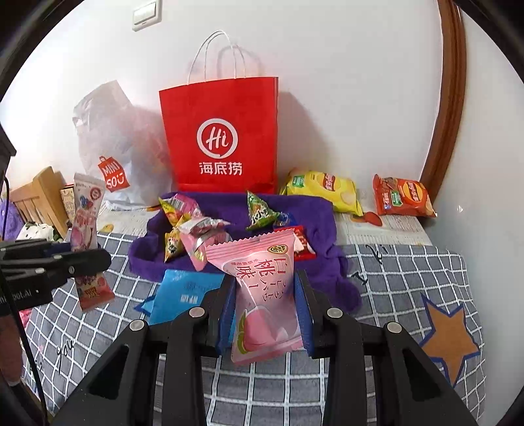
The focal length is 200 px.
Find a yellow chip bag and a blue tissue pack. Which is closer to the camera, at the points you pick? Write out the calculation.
Yellow chip bag: pixel (324, 190), depth ~ 43.1 cm
Blue tissue pack: pixel (183, 292), depth ~ 21.7 cm
Depths: 21.7 < 43.1
Answer: blue tissue pack
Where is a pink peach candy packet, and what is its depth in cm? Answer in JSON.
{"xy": [265, 295], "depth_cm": 9.6}
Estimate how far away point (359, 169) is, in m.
0.489
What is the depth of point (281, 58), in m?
0.332
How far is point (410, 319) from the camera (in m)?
0.226
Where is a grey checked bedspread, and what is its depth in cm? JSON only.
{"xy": [402, 282], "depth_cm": 28.2}
